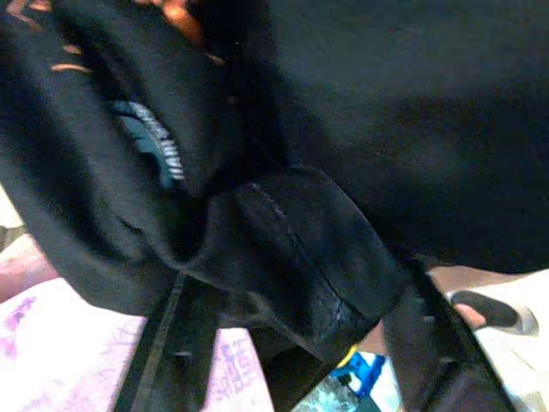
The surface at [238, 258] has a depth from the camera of 77 millimeters.
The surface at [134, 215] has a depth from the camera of 72 millimeters.
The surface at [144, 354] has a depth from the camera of 65 millimeters.
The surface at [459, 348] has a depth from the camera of 68 millimeters.
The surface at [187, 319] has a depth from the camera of 72 millimeters.
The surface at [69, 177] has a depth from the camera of 72 millimeters.
